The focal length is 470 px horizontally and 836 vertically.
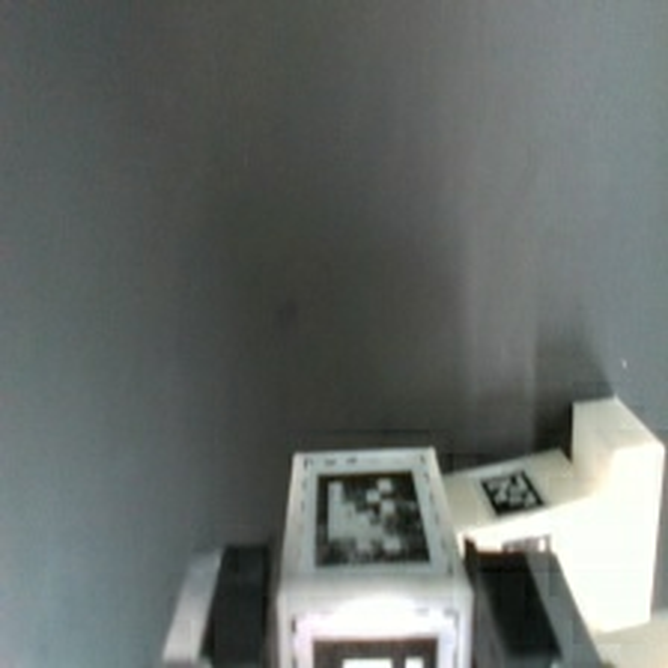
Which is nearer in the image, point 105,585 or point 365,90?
point 365,90

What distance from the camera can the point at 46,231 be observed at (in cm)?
18.1

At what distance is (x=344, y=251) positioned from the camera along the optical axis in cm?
19.2

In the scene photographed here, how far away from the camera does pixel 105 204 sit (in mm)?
181

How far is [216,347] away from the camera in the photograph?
19.4 centimetres

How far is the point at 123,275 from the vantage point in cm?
18.6

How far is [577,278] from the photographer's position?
0.202m

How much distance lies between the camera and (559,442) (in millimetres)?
215

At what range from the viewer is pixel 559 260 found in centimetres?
20.0

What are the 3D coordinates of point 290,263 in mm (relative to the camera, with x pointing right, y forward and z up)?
(-19, 191, 15)

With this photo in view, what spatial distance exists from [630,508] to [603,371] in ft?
0.120

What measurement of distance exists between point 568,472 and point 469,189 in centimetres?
8.1

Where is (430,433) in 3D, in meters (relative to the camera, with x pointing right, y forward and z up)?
(0.041, 0.209, -0.026)

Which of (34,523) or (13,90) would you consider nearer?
(13,90)

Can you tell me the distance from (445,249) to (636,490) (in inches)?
3.65

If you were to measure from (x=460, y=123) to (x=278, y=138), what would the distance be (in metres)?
0.072

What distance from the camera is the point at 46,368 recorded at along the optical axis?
0.189 metres

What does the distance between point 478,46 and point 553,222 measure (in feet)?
0.173

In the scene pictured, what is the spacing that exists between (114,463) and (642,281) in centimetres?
23.0

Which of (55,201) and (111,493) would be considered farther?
(111,493)

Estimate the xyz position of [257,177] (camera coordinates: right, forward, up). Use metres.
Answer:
(-0.032, 0.184, 0.033)
